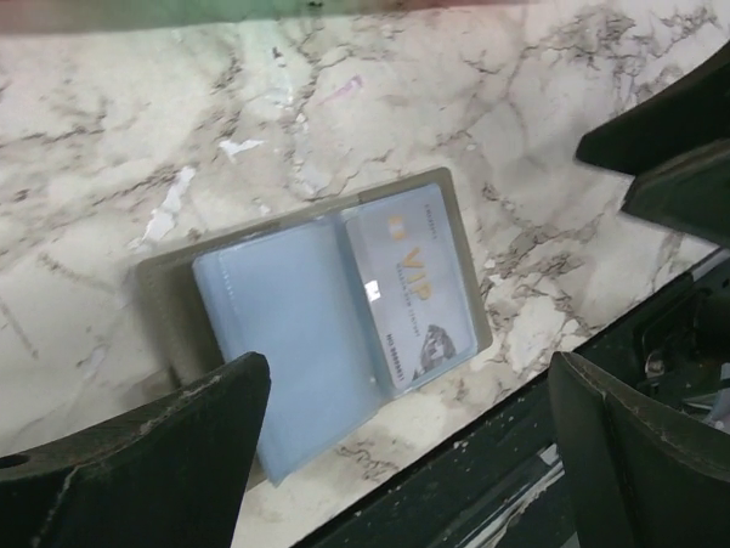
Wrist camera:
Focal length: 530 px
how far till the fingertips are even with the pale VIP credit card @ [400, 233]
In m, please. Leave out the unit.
0.106
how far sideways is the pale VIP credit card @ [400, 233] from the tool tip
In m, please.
0.009 left
